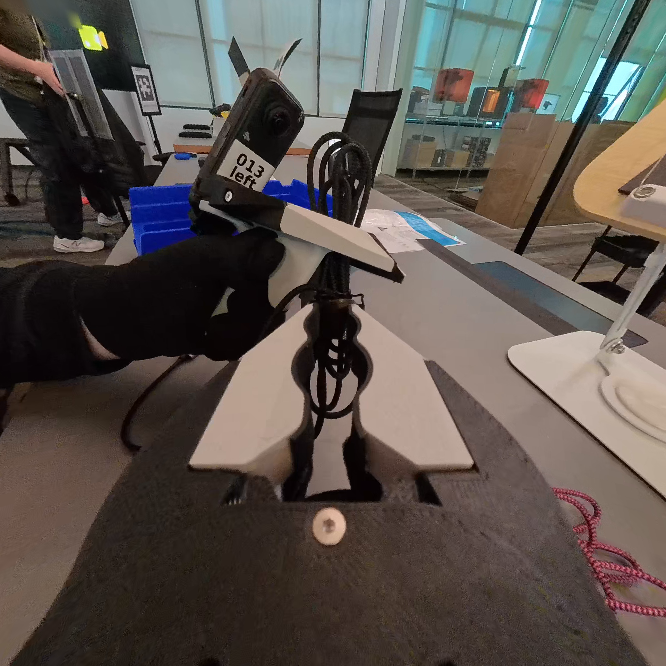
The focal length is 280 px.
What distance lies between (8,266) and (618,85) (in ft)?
23.057

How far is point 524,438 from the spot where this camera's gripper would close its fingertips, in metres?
0.218

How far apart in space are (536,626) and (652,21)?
258.29 inches

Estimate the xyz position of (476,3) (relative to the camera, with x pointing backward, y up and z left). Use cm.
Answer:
(-390.6, 460.9, -200.5)

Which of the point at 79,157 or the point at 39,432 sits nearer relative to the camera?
the point at 39,432

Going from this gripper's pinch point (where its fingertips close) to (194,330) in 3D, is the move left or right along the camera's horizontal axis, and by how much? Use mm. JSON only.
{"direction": "left", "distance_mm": 104}

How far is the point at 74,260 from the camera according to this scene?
6.237 feet

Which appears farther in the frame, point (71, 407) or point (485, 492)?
point (71, 407)

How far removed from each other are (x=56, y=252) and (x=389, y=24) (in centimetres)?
494.1

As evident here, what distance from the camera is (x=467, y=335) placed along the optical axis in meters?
0.356

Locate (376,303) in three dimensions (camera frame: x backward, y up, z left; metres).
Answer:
(-0.403, 0.042, -0.062)

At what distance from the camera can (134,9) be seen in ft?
10.571

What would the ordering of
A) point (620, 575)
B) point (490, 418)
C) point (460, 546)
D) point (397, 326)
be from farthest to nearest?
point (397, 326) > point (620, 575) > point (490, 418) > point (460, 546)

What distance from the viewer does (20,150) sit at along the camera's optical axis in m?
2.658

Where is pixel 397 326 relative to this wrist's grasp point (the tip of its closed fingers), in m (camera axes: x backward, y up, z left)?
(-0.210, -0.006, -0.083)

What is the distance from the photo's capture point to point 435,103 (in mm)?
4341

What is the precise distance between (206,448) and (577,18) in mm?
6853

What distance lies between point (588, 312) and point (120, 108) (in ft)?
15.968

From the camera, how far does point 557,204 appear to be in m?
2.976

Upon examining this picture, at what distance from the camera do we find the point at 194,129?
208.1 cm

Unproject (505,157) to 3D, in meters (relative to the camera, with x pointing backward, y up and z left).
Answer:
(-2.863, 1.800, -1.768)

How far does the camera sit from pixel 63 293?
20.9 centimetres

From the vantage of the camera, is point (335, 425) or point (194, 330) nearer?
point (194, 330)

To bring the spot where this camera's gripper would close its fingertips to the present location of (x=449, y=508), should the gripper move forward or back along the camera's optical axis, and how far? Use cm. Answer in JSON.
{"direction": "back", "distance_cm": 9.7}

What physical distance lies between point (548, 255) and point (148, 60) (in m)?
5.126

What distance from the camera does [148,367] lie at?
28.5cm

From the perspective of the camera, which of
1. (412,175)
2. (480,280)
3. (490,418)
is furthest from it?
(412,175)
